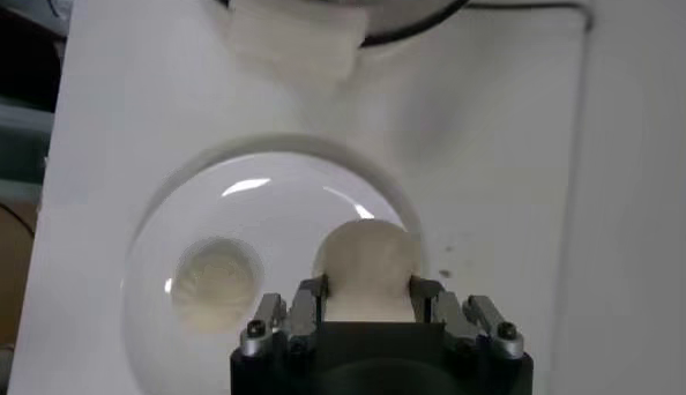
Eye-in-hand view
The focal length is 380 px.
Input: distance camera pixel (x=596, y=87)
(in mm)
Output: 464
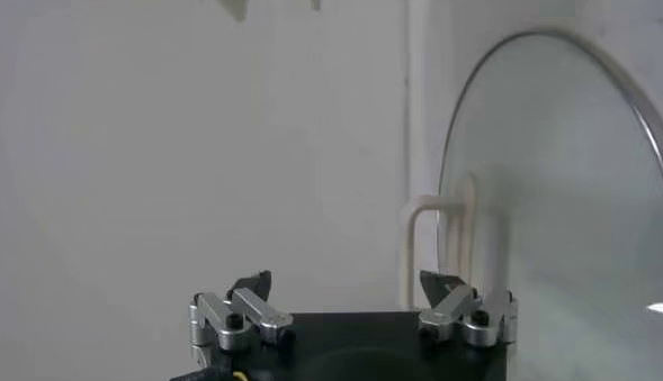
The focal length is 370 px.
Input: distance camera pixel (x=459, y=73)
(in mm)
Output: 350
